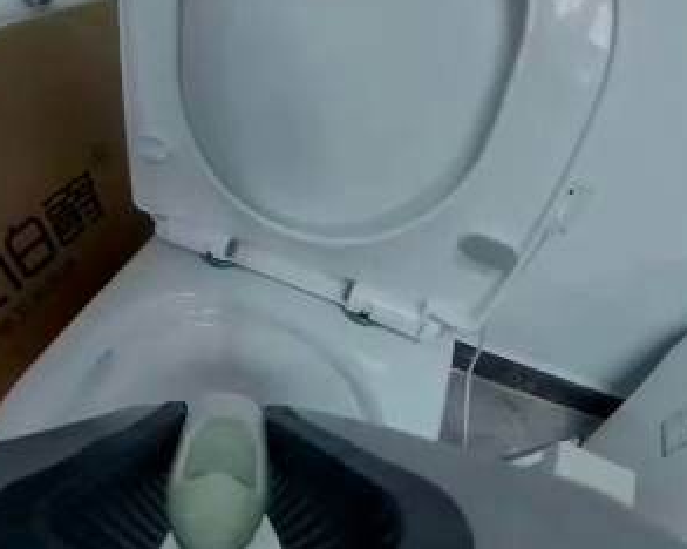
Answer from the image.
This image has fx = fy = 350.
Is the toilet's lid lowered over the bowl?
No
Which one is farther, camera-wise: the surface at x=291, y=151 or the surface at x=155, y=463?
The surface at x=291, y=151.
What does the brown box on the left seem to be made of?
It seems to be made of cardboard.
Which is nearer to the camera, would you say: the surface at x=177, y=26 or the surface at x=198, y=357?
The surface at x=177, y=26.
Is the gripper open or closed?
Closed around a pale green object
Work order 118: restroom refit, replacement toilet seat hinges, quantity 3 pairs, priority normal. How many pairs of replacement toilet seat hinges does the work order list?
3 pairs
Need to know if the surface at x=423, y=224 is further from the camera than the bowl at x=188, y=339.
No.
